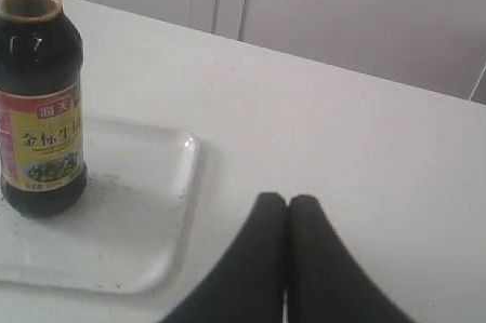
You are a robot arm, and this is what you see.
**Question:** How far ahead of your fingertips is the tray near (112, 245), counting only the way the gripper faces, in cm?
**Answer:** The forward distance from the fingertips along the gripper's pointing direction to the tray near (112, 245) is 27.0 cm.

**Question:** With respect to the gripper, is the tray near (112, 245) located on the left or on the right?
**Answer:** Relative to the gripper, the tray near (112, 245) is on the left.

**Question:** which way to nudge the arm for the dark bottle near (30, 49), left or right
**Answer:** To grasp the dark bottle near (30, 49), the jaws have to slide left.

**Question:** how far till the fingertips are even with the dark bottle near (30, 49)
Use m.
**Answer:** Along the tool axis, the dark bottle near (30, 49) sits beyond the tool tip by 0.249 m.

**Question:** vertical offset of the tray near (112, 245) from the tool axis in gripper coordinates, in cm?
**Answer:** The up/down offset of the tray near (112, 245) from the tool axis, in the gripper frame, is 20.0 cm down.

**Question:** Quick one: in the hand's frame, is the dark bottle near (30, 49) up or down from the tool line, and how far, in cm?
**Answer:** The up/down move of the end effector in its own frame that lines it up with the dark bottle near (30, 49) is 2.6 cm down.

